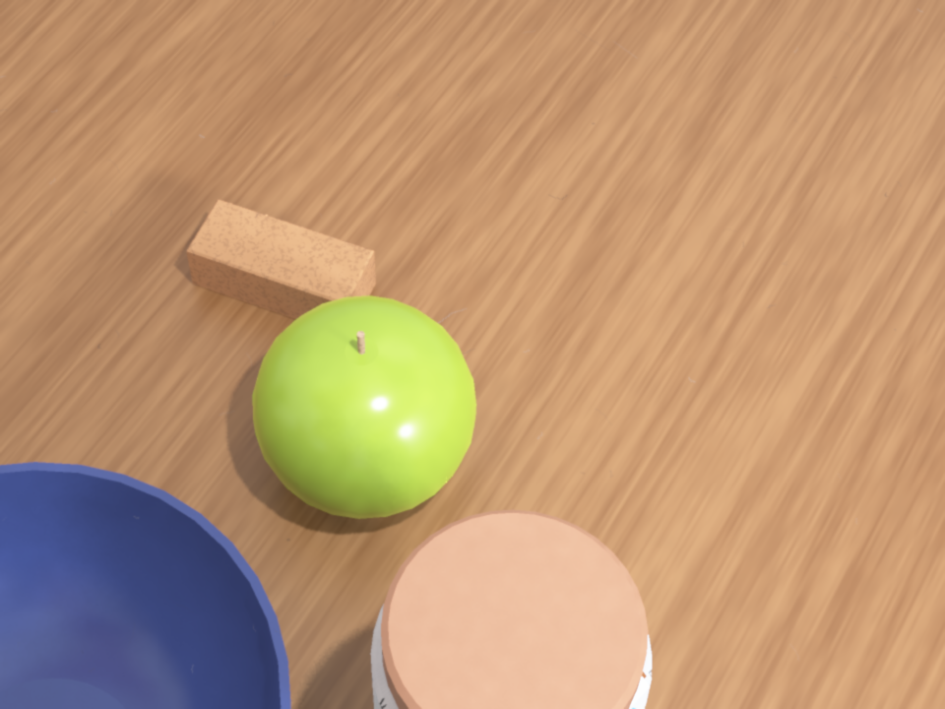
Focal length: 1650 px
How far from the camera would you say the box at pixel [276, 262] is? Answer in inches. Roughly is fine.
Approx. 24 in.
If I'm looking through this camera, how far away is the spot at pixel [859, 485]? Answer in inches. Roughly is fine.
Approx. 24 in.
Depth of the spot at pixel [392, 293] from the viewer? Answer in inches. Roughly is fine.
Approx. 25 in.
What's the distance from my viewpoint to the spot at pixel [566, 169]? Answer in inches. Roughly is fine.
Approx. 27 in.
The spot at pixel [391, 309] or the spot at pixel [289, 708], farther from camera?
The spot at pixel [391, 309].
